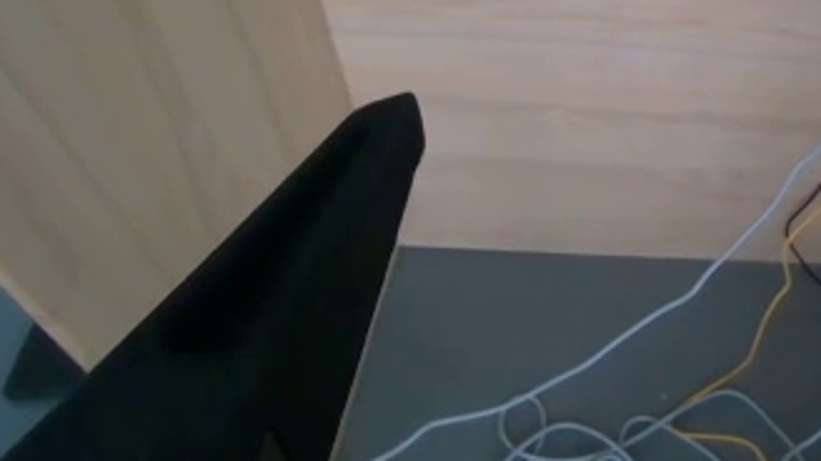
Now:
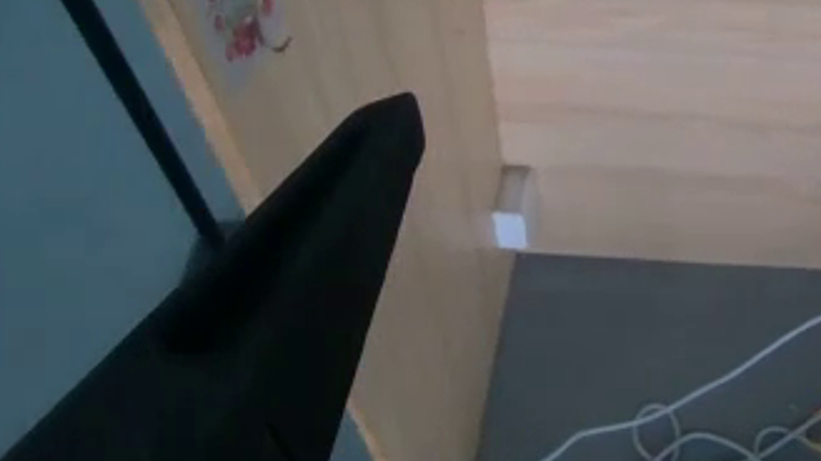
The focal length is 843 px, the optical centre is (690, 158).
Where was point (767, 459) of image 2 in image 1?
[630, 448]
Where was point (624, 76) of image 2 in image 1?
[469, 66]
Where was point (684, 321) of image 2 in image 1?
[560, 312]
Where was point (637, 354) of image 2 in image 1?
[509, 345]
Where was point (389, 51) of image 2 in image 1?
[137, 37]
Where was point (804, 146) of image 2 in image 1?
[662, 135]
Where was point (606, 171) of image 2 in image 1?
[471, 162]
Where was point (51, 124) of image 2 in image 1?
out of view
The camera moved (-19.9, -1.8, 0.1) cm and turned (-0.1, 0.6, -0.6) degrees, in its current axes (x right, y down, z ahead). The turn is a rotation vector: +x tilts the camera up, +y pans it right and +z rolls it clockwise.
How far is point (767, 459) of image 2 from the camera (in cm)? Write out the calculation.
Same point in image 1: (630, 448)
Lens distortion: small
Without the rotation = (630, 448) rotated by (0.1, -0.6, 0.6) degrees = (618, 446)
Disparity in x = 618 - 767 = -149 px
Pixels from centre = 618 - 690 = -72 px
Depth = (focal length * move right - pixels from centre * move ahead) / disparity = (843 * (-19.9) - (-72) * 0.1) / (-149) = (-16775.7 - (-7.2)) / (-149) = -16768.5 / (-149) = 112.5 cm
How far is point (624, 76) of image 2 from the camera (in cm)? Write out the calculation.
Same point in image 1: (469, 66)
Lens distortion: small
Without the rotation = (469, 66) rotated by (0.1, -0.6, 0.6) degrees = (460, 62)
Disparity in x = 460 - 624 = -164 px
Pixels from centre = 460 - 690 = -230 px
Depth = (focal length * move right - pixels from centre * move ahead) / disparity = (843 * (-19.9) - (-230) * 0.1) / (-164) = (-16775.7 - (-23)) / (-164) = -16752.7 / (-164) = 102.2 cm
